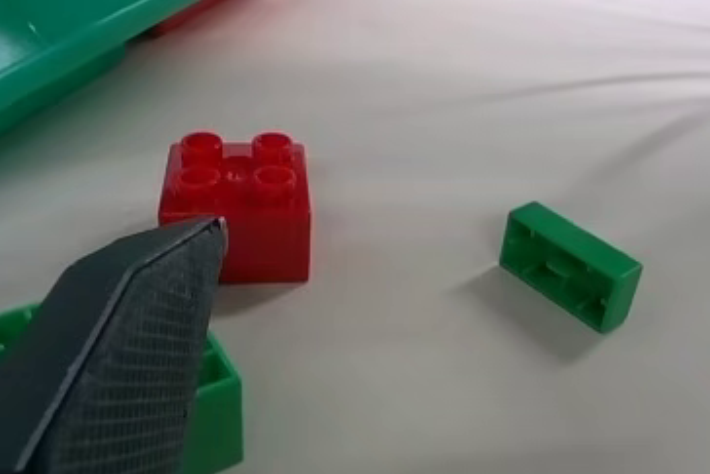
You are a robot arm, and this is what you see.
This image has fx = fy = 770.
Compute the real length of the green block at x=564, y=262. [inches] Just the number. 1.4
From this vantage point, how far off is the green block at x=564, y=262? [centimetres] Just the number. 18.6
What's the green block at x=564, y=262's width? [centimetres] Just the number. 1.9
